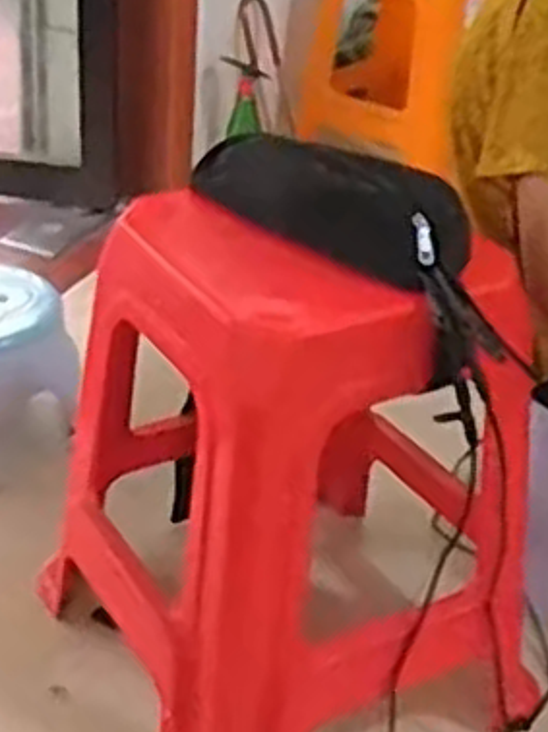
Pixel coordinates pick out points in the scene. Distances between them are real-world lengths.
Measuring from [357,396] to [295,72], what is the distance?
66.80 inches

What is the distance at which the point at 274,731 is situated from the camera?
1032 millimetres

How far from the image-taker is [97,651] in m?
1.22

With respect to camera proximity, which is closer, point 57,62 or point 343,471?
point 343,471

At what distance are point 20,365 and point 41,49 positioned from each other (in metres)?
0.84

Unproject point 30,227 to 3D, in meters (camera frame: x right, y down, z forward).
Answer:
(-0.428, -0.242, 2.000)

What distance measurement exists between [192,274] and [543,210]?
0.32m

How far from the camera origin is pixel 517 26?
1.09 m

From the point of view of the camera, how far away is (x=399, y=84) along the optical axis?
90.25 inches

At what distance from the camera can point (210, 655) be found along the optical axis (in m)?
1.01

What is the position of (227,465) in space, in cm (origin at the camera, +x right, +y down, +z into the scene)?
(-3.8, 7.9, 94.8)

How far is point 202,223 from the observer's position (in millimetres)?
1077

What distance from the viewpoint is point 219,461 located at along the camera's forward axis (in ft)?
3.14

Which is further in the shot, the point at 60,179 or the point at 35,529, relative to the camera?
the point at 60,179

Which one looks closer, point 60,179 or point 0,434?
point 0,434

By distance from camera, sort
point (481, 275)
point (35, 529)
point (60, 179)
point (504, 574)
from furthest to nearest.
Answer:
point (60, 179) → point (35, 529) → point (504, 574) → point (481, 275)

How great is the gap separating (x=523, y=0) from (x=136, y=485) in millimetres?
653

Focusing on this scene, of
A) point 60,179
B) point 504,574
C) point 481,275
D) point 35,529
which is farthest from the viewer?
point 60,179

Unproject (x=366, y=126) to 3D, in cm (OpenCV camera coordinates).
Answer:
(18.2, -46.7, 226.6)

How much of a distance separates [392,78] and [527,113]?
126.4cm

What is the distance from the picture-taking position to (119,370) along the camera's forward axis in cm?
120.4

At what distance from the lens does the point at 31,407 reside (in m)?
1.40

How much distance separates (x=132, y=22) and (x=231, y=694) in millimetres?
1344
